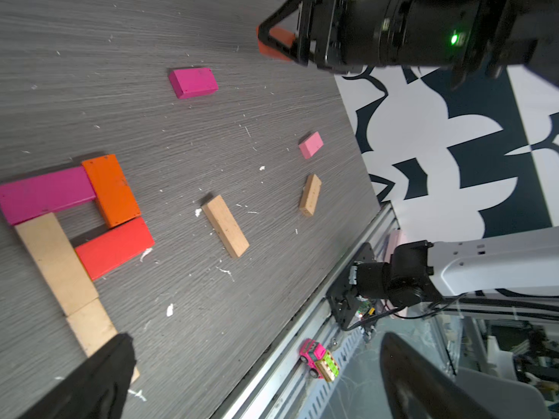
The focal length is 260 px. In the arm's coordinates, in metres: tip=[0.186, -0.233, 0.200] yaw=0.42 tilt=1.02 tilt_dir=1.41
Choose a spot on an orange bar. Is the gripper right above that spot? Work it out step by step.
Orange bar: at (110, 191)
Where the gripper would land: (110, 319)
Gap right in the image ≈ -0.021 m
Gap up in the image ≈ 0.105 m
Image right, in the arm's axes = (cos(yaw), sin(yaw)) = (cos(0.42), sin(0.42)) = (0.913, 0.408)
Image up, in the arm's axes = (-sin(yaw), cos(yaw)) = (-0.408, 0.913)
Move = gap right * image right + gap up * image up = -0.021 * (0.913, 0.408) + 0.105 * (-0.408, 0.913) = (-0.062, 0.087) m
New position = tip + move = (0.186, -0.233) + (-0.062, 0.087) = (0.124, -0.146) m
Length of the move = sqrt((-0.062)^2 + 0.087^2) = 0.107 m
Lined up (within 0.02 m)? 0.107 >= 0.02, so no
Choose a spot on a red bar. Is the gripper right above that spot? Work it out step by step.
Red bar: at (113, 247)
Where the gripper would land: (110, 319)
Gap right in the image ≈ -0.011 m
Gap up in the image ≈ 0.057 m
Image right, in the arm's axes = (cos(yaw), sin(yaw)) = (cos(0.42), sin(0.42)) = (0.913, 0.408)
Image up, in the arm's axes = (-sin(yaw), cos(yaw)) = (-0.408, 0.913)
Move = gap right * image right + gap up * image up = -0.011 * (0.913, 0.408) + 0.057 * (-0.408, 0.913) = (-0.033, 0.048) m
New position = tip + move = (0.186, -0.233) + (-0.033, 0.048) = (0.153, -0.185) m
Length of the move = sqrt((-0.033)^2 + 0.048^2) = 0.058 m
Lined up (within 0.02 m)? 0.058 >= 0.02, so no
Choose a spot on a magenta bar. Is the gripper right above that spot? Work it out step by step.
Magenta bar: at (44, 195)
Where the gripper would land: (110, 319)
Gap right in the image ≈ -0.067 m
Gap up in the image ≈ 0.090 m
Image right, in the arm's axes = (cos(yaw), sin(yaw)) = (cos(0.42), sin(0.42)) = (0.913, 0.408)
Image up, in the arm's axes = (-sin(yaw), cos(yaw)) = (-0.408, 0.913)
Move = gap right * image right + gap up * image up = -0.067 * (0.913, 0.408) + 0.090 * (-0.408, 0.913) = (-0.098, 0.055) m
New position = tip + move = (0.186, -0.233) + (-0.098, 0.055) = (0.088, -0.178) m
Length of the move = sqrt((-0.098)^2 + 0.055^2) = 0.112 m
Lined up (within 0.02 m)? 0.112 >= 0.02, so no
